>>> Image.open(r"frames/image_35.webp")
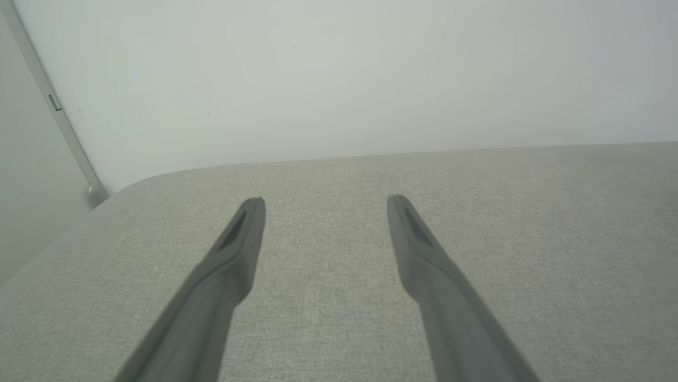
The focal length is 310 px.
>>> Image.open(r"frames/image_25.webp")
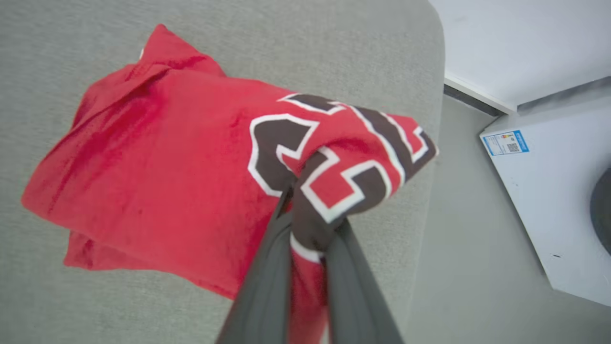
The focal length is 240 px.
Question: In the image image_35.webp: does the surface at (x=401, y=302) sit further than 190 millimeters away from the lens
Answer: Yes.

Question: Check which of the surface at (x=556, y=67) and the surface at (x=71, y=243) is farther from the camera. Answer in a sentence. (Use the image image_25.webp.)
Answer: Of the surface at (x=556, y=67) and the surface at (x=71, y=243), the one farther from the camera is the surface at (x=556, y=67).

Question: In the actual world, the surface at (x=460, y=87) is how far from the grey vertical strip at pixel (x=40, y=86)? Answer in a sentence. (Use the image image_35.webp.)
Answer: The distance from the surface at (x=460, y=87) to the grey vertical strip at pixel (x=40, y=86) is 913 millimeters.

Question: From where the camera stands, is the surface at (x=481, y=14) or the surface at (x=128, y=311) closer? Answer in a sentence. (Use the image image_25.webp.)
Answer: Comparing the surface at (x=481, y=14) and the surface at (x=128, y=311), the smaller distance from the camera belongs to the surface at (x=128, y=311).

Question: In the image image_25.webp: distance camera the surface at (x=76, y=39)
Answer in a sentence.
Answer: Seen from the camera, the surface at (x=76, y=39) lies at a depth of 172 millimeters.

